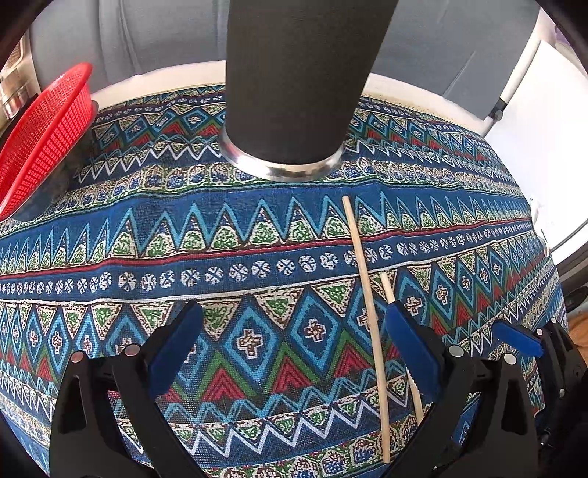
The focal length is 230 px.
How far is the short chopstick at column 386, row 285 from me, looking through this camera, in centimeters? Approximately 14.0 centimeters.
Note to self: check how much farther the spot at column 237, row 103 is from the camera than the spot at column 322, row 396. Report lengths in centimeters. Approximately 3.1 centimeters.
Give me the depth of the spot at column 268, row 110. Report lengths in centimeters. Approximately 12.7 centimeters.
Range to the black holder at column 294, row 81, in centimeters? Approximately 10.8 centimeters.
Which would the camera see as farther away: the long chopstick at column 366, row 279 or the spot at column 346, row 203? The spot at column 346, row 203.
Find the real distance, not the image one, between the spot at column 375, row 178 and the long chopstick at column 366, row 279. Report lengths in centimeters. Approximately 9.5 centimeters.
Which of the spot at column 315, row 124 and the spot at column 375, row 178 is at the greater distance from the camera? The spot at column 375, row 178.
